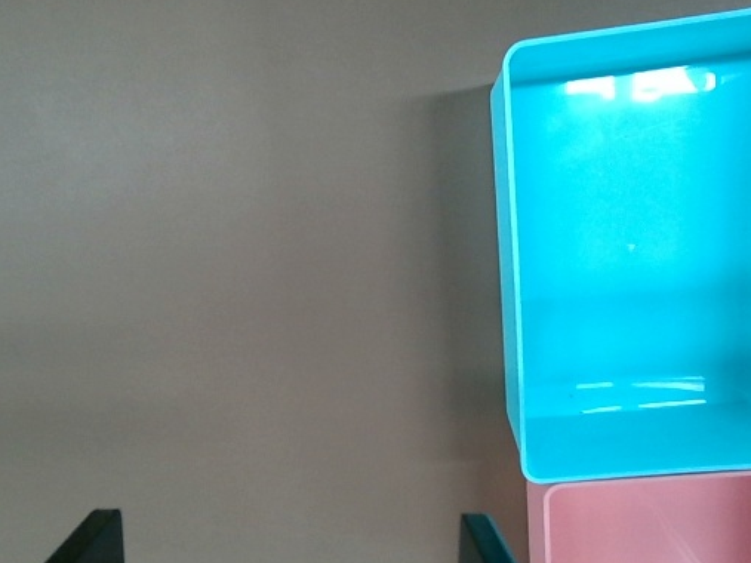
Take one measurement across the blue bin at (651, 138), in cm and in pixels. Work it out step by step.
Actual size ≈ 31.6 cm
Opposite edges: (646, 25), (669, 473)
Size in the image = √((669 − 646)² + (473 − 25)²) = 449 px
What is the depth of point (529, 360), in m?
0.52
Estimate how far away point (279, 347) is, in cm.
53.0
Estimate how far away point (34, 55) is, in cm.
48.7
